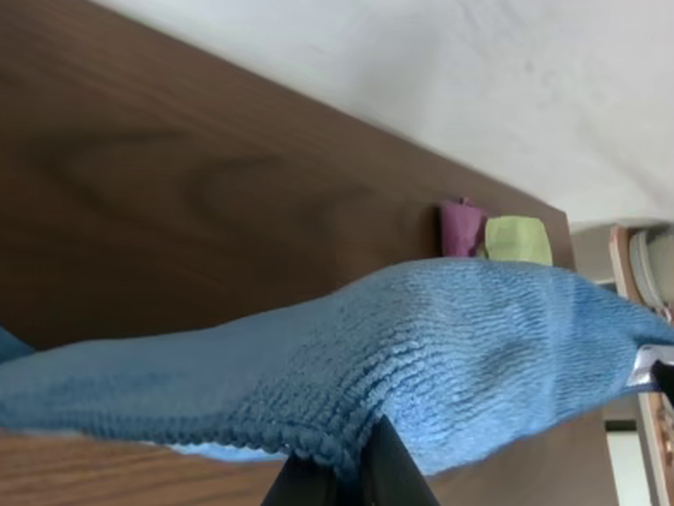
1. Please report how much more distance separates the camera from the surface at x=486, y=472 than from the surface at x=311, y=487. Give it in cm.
51.4 cm.
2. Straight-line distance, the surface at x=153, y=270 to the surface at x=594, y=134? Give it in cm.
61.3 cm.
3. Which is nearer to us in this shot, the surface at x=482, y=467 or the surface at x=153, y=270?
The surface at x=153, y=270.
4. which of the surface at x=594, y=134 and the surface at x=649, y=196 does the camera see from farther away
The surface at x=649, y=196.
